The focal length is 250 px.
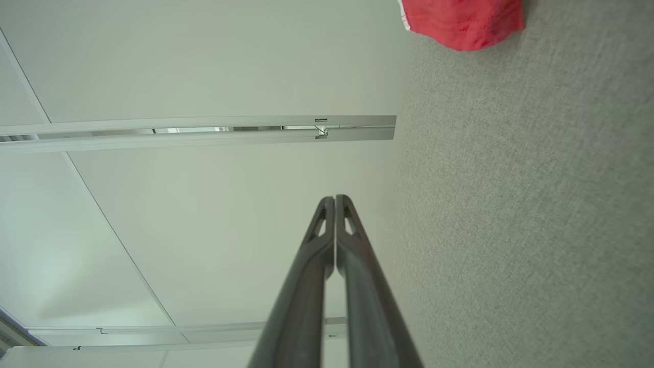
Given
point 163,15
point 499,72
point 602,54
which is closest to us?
point 602,54

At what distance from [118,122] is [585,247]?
3.056ft

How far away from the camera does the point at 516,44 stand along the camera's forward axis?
15.6 cm

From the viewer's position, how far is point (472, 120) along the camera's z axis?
7.96 inches

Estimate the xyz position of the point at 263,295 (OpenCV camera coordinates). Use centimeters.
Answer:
(-29.0, 51.7, 115.6)

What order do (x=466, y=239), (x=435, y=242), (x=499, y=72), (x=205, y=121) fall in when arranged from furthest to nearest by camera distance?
(x=205, y=121), (x=435, y=242), (x=466, y=239), (x=499, y=72)

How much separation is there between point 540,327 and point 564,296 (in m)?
0.03

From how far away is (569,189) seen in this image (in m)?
0.13

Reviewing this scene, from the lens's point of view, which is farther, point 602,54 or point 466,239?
point 466,239

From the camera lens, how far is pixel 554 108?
13.4cm

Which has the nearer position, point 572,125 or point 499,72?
point 572,125

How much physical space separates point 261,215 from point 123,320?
1021 mm

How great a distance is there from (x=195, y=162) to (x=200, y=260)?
0.46m

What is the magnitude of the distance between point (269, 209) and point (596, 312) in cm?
82.7

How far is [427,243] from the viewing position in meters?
0.28

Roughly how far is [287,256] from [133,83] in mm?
746

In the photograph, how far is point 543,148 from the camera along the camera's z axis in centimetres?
14.2

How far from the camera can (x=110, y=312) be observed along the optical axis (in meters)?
1.16

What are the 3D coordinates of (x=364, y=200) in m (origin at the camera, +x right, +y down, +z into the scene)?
(0.130, 0.060, 0.878)

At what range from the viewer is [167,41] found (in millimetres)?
597

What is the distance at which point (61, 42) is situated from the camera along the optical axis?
58.6 cm

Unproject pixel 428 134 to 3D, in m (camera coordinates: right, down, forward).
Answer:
(0.112, -0.053, 0.277)

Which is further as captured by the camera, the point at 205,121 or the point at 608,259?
the point at 205,121
